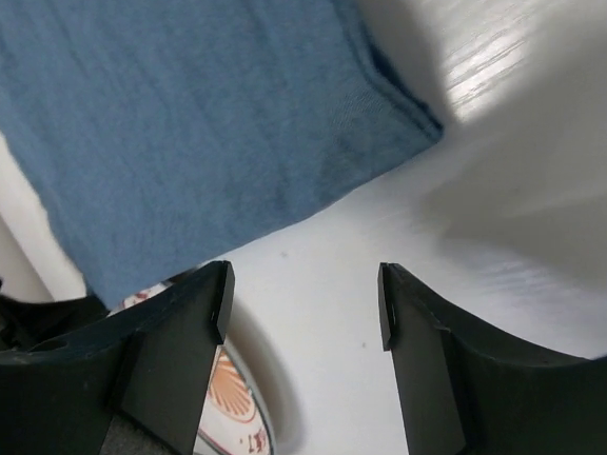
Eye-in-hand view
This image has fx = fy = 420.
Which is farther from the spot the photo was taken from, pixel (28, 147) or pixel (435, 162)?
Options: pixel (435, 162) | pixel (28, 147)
pixel (28, 147)
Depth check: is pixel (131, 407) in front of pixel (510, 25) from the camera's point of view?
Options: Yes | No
Yes
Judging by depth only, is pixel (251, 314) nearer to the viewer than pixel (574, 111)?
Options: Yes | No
No
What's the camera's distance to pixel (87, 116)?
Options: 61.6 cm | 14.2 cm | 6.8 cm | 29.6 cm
29.6 cm
